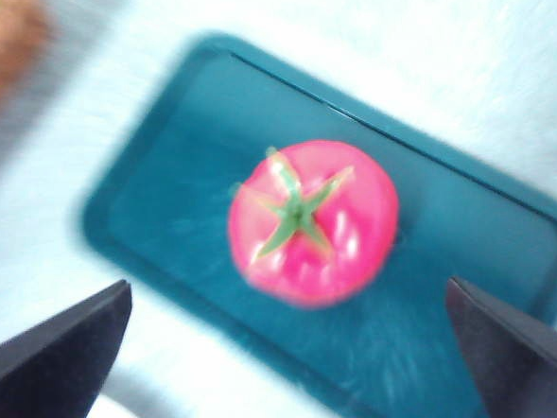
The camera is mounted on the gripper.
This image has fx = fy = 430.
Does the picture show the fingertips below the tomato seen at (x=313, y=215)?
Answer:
yes
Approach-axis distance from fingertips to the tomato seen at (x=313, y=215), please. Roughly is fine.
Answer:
about 6 centimeters
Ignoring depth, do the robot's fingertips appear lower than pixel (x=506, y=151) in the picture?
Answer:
yes
